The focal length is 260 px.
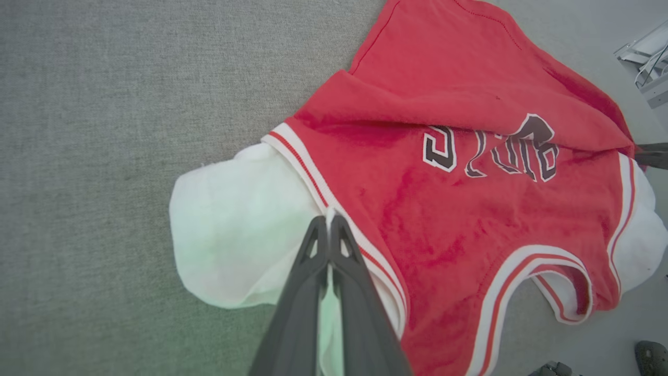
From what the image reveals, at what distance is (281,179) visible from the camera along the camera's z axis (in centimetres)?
12.3

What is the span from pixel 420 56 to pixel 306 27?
94 mm

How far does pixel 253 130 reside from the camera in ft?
0.47

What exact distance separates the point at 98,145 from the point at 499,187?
0.772 ft

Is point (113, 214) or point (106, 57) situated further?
point (106, 57)

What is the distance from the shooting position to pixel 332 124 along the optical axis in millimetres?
150

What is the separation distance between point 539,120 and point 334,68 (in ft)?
0.55

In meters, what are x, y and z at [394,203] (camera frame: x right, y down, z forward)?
(0.037, 0.014, 0.153)

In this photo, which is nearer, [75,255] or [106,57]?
[75,255]

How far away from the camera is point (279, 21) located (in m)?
0.17

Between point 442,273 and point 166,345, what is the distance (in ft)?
0.47

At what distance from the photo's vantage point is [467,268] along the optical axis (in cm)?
15.1

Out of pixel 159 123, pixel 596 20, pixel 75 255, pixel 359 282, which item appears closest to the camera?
pixel 359 282

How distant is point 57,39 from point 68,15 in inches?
0.82

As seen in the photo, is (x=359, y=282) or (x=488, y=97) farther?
(x=488, y=97)

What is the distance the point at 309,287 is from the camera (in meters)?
0.07

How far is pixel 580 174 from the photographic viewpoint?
0.22 metres

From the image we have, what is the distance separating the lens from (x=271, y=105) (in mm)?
150

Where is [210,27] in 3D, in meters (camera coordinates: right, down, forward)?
(-0.078, -0.097, 0.160)

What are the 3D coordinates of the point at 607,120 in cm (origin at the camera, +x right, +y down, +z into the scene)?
(25.8, -5.5, 22.9)

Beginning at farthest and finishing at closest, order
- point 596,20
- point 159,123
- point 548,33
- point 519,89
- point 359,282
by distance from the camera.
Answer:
point 596,20
point 548,33
point 519,89
point 159,123
point 359,282

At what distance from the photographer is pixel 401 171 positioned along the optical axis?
16.0 cm

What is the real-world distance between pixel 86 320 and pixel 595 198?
1.116 feet
